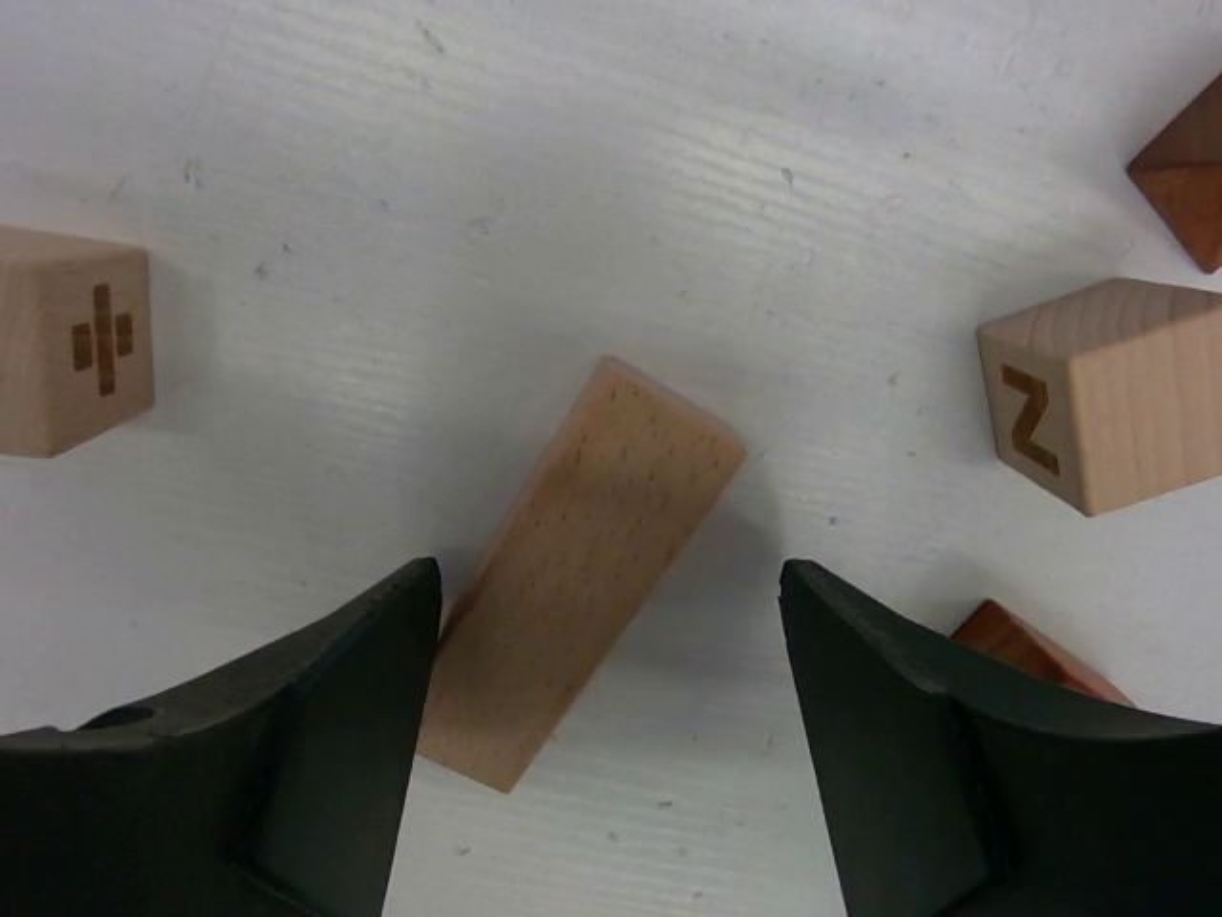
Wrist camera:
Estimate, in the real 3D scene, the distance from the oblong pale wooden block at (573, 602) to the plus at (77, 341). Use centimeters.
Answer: Estimated: 9.6cm.
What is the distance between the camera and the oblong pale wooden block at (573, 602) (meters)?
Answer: 0.147m or so.
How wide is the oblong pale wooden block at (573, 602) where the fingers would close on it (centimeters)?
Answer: Around 3.1cm, I'd say.
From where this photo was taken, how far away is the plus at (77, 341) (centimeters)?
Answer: About 12.1cm.
